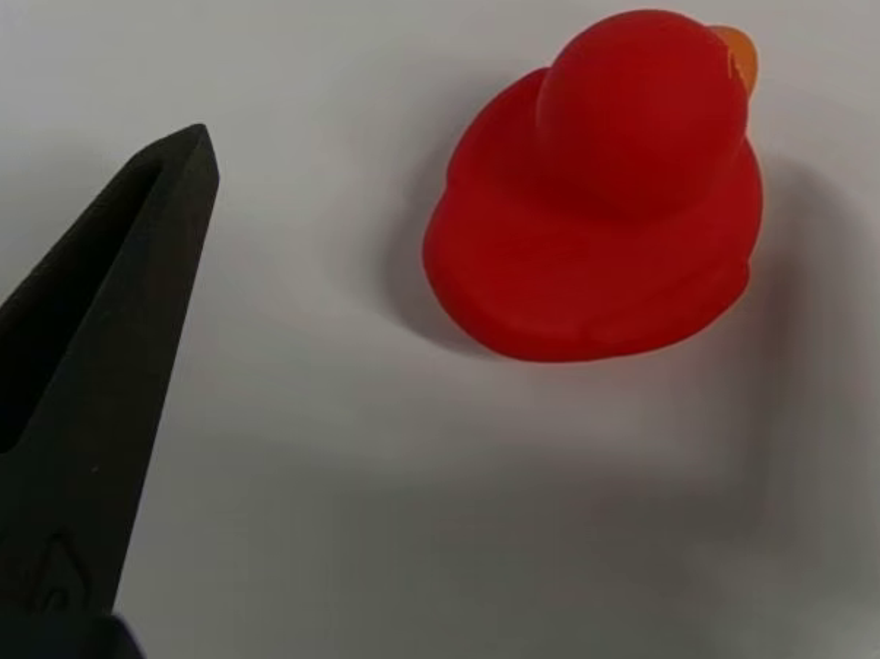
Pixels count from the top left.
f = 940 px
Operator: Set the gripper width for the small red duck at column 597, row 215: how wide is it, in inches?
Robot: 1.8 inches or so.
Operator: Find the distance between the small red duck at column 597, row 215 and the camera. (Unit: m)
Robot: It's roughly 0.126 metres from the lens.
